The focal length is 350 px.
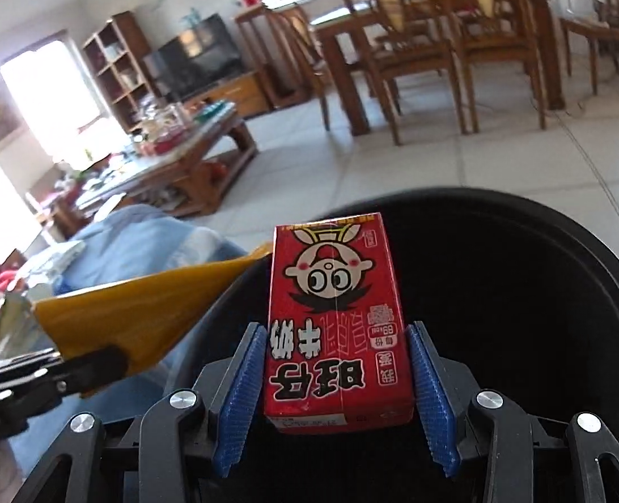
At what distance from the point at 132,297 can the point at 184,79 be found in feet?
13.016

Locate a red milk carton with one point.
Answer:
[338, 319]

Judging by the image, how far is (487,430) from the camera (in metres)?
0.069

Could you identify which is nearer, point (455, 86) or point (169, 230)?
point (169, 230)

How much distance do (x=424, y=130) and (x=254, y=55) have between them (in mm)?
2015

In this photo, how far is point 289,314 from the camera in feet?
0.446

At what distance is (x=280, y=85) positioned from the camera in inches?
126.63

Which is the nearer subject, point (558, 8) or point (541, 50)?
point (541, 50)

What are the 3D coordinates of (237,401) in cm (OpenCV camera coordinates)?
(-2.1, 4.3, 9.2)

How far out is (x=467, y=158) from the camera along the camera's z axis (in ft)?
4.941

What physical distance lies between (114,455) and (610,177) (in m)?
1.674

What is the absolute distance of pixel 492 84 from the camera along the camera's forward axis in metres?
2.017

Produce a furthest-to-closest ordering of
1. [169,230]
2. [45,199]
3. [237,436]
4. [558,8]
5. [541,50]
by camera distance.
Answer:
[45,199] > [558,8] > [541,50] > [169,230] > [237,436]

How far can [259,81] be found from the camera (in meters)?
3.076

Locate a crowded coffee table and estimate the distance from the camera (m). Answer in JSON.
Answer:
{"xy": [171, 160], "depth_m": 1.864}

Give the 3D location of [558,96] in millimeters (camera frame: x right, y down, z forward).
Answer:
(1419, -906, 1496)

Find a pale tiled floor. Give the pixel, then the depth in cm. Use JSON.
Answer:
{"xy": [528, 166], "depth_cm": 129.5}

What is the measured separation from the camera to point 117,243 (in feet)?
1.345

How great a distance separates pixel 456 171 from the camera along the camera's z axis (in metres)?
1.465

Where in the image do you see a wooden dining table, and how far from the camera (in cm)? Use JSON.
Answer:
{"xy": [548, 41], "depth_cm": 131.9}

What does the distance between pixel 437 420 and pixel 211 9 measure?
413.5cm
